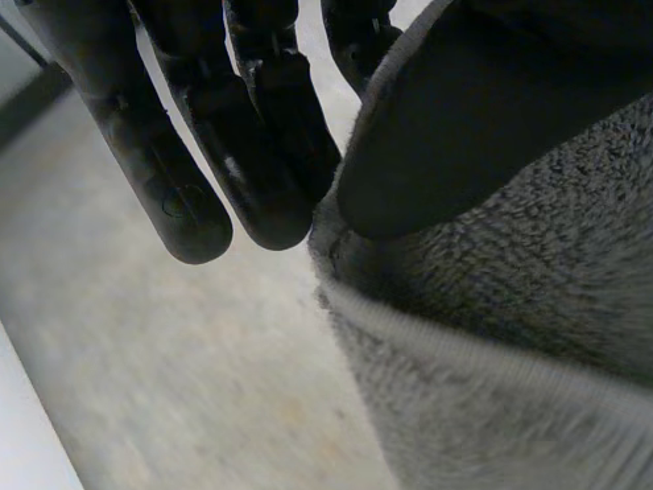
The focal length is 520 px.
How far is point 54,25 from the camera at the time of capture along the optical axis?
0.108 metres

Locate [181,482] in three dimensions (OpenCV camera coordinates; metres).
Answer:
(-0.179, 0.293, 0.633)

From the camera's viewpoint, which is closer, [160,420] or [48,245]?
[160,420]

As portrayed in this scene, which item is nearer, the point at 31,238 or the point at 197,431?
the point at 197,431

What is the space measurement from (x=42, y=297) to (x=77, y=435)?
0.233 m

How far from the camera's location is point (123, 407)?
697 millimetres

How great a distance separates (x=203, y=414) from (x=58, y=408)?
0.747ft

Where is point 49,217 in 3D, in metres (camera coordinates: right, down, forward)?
(-0.467, -0.047, 0.879)

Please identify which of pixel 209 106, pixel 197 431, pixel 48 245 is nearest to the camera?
pixel 209 106

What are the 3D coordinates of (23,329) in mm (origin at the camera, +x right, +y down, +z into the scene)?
(-466, 130, 796)

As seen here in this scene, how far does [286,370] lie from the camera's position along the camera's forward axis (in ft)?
2.130

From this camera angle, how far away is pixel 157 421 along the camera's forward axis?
2.212 feet

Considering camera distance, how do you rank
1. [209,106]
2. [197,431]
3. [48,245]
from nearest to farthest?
1. [209,106]
2. [197,431]
3. [48,245]

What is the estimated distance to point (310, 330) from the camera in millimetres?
661

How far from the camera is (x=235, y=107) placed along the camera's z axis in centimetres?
12.9

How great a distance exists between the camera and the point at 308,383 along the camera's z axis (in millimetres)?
634

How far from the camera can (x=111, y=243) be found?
0.816 m

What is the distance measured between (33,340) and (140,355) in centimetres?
19.6

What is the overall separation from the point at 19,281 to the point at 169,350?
32.2 cm

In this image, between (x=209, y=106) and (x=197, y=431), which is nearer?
(x=209, y=106)

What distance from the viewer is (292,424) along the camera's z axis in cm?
62.1

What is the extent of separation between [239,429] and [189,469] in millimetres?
79
